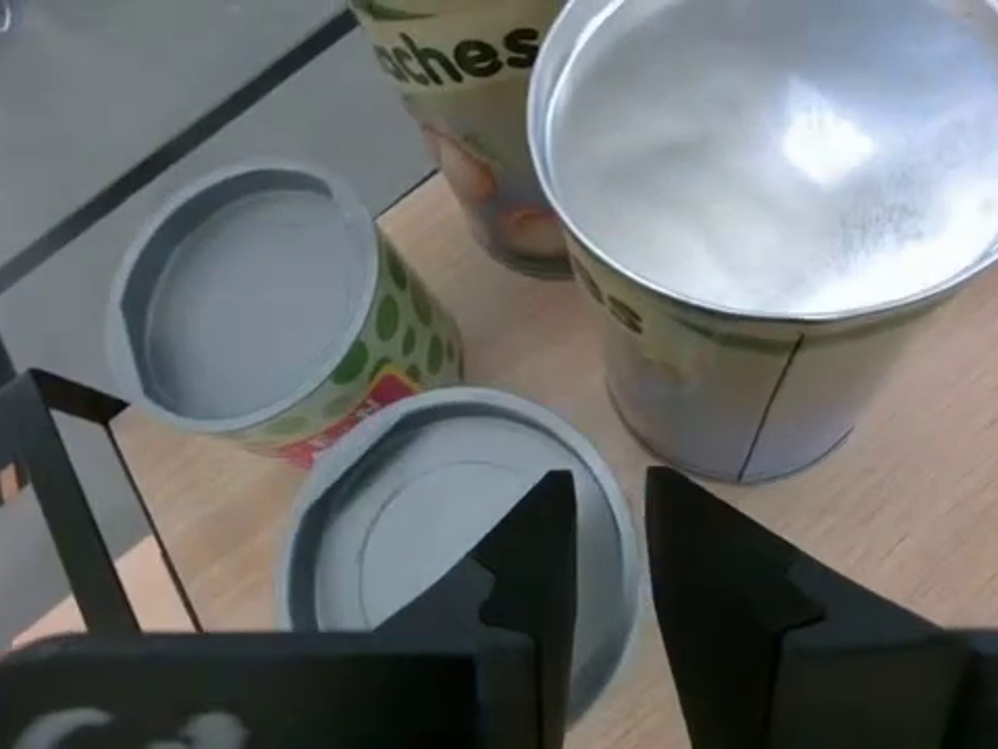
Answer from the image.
what's the side-to-side gap from the fingers to the grey-topped can seen at 394,479
(a) right: 39 millimeters
(b) left: 39 millimeters
Answer: (b) left: 39 millimeters
Which way is the taller silver-topped can seen at 805,169 from the gripper, left or right?
(a) left
(b) right
Answer: (b) right
If we only count the gripper's forward direction, how far is the grey-topped can seen at 394,479 from the fingertips?
Answer: 16 millimeters
